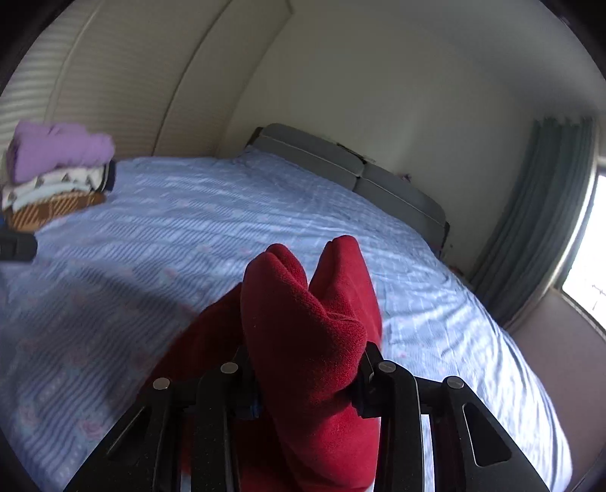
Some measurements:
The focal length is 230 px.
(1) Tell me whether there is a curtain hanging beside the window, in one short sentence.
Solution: Yes, a curtain hangs beside the window.
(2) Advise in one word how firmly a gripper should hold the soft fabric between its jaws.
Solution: Gently
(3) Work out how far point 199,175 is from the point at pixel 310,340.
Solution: 0.77 m
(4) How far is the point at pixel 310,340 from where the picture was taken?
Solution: I'd say 0.08 m.
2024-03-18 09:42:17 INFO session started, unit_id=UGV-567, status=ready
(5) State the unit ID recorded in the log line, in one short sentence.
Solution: The unit ID is UGV-567.
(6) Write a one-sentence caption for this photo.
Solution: A gripper holds a piece of red fabric over a bed in a bedroom.
